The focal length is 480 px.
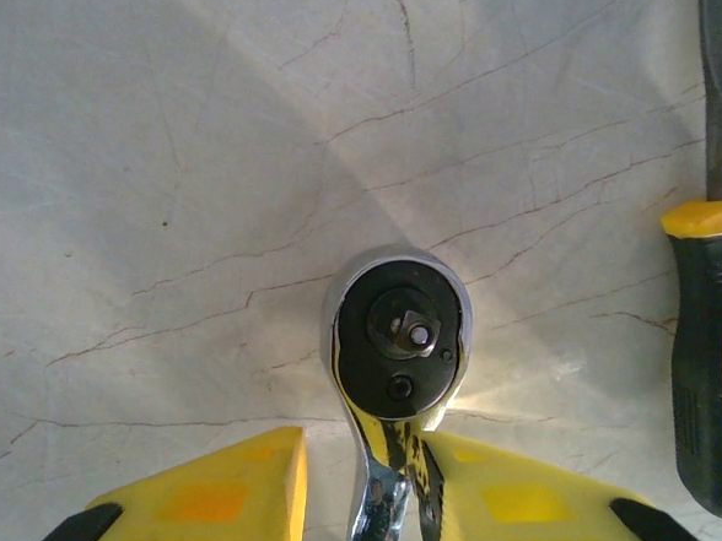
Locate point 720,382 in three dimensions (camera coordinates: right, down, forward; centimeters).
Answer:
(6.4, 2.0, 8.6)

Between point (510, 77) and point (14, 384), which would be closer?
point (510, 77)

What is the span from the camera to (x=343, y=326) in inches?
3.57

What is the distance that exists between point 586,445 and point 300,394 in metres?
0.064

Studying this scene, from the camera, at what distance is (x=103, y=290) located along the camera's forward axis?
0.102 metres

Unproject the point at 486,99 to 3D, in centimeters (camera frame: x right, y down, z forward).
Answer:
(2.3, -3.1, 8.9)

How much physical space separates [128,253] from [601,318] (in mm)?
98

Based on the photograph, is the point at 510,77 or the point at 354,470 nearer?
the point at 510,77

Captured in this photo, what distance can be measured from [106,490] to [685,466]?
0.423ft

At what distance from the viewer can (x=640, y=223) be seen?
0.093m

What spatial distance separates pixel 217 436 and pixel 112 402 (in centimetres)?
2.5

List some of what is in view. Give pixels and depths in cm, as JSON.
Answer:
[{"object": "ratchet", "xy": [400, 337], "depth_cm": 8.9}]

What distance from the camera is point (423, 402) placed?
92 millimetres

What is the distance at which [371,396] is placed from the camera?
0.301 feet

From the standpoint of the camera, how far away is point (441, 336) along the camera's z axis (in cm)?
9.0

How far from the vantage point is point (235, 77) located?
90 millimetres

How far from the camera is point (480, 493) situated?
2.63 inches
